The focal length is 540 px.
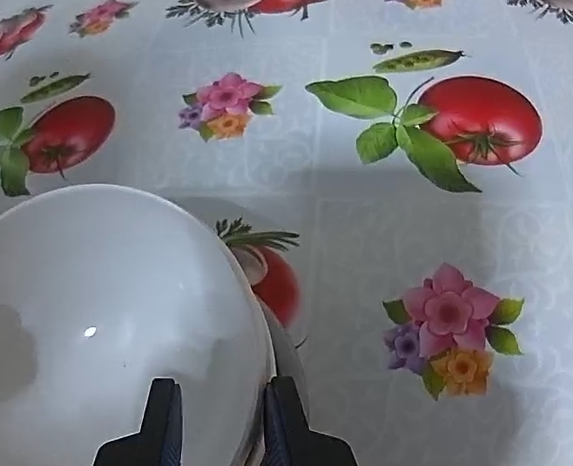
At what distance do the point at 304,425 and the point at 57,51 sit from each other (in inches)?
14.65

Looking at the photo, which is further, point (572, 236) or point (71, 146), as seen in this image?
point (71, 146)

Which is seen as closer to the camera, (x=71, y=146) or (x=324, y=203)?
(x=324, y=203)

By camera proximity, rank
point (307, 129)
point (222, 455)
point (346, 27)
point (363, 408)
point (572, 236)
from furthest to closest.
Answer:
point (346, 27)
point (307, 129)
point (572, 236)
point (363, 408)
point (222, 455)

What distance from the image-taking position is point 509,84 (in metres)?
0.279

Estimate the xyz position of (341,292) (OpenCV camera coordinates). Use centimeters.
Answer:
(2.4, 2.5, 22.5)

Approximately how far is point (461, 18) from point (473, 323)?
21.2 centimetres

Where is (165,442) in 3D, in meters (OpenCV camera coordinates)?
(-0.022, 0.039, 0.092)

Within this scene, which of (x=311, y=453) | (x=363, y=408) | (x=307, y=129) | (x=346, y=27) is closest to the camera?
(x=311, y=453)

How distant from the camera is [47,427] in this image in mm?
151

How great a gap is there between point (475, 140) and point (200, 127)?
0.149 m

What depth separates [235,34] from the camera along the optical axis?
1.120 feet

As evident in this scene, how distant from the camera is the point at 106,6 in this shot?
0.399 metres

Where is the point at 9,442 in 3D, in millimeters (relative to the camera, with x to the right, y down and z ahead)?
(-86, 66, 142)

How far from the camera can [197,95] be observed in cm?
31.2

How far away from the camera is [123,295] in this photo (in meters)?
0.165

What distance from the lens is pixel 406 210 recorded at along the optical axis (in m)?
0.242

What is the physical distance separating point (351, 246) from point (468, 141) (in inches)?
3.39

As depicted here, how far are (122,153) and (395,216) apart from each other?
15.7 centimetres

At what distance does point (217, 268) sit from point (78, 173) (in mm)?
184

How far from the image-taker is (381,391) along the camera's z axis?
19.8 centimetres

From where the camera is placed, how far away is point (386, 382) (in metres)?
0.200

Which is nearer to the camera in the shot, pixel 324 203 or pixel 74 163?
pixel 324 203
